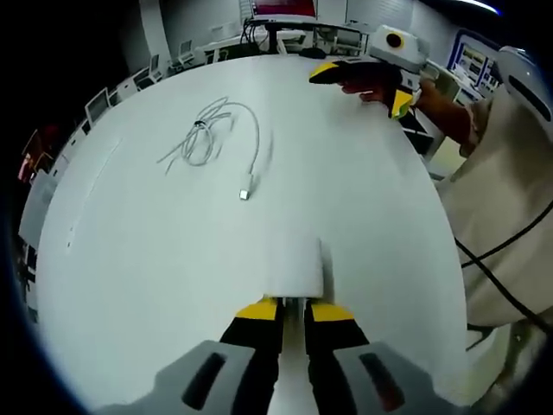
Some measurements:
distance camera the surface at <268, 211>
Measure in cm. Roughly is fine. around 17 centimetres
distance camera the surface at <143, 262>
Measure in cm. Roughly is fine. around 14 centimetres
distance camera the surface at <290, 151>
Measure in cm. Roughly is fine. around 20 centimetres
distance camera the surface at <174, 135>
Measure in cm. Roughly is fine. around 23 centimetres
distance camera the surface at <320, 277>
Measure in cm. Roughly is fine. around 11 centimetres
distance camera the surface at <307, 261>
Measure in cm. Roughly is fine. around 11 centimetres
